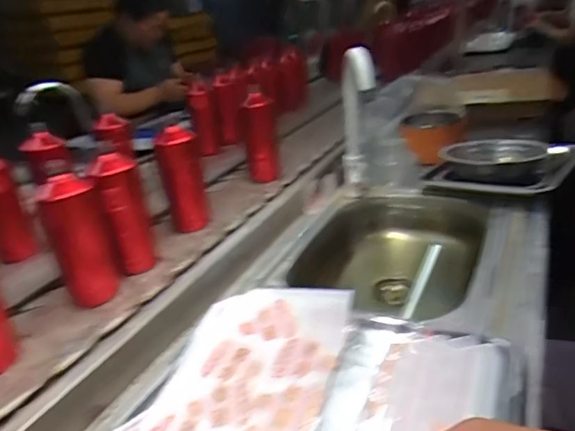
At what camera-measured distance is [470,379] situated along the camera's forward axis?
506 mm

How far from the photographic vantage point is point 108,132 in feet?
3.188

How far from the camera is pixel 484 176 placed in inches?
35.33

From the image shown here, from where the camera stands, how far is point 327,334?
1.957 ft

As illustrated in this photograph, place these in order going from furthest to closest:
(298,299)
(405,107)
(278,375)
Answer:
(405,107), (298,299), (278,375)

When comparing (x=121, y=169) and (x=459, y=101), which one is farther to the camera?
(x=459, y=101)

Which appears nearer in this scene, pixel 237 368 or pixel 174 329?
pixel 237 368

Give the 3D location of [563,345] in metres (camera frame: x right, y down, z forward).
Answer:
(0.651, 0.306, 1.106)

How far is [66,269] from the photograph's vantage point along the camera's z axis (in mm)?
685

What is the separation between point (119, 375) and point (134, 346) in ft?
0.145

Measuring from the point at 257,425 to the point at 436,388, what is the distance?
194 millimetres

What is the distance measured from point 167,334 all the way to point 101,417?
15.3 centimetres

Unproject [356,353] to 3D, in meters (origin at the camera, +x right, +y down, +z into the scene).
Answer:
(0.084, 0.169, 0.573)

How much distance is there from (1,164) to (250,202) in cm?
46.5

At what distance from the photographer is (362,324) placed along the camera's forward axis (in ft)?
1.990

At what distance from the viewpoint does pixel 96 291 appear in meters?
0.697

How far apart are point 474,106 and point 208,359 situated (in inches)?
44.62

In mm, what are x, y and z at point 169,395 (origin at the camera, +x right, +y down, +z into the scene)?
(-135, 205, 535)

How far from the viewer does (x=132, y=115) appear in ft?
5.538

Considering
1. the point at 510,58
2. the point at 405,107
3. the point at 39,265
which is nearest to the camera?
the point at 39,265

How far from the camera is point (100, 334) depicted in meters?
0.632

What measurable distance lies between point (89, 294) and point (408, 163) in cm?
70.3

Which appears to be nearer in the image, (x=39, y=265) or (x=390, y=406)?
(x=390, y=406)
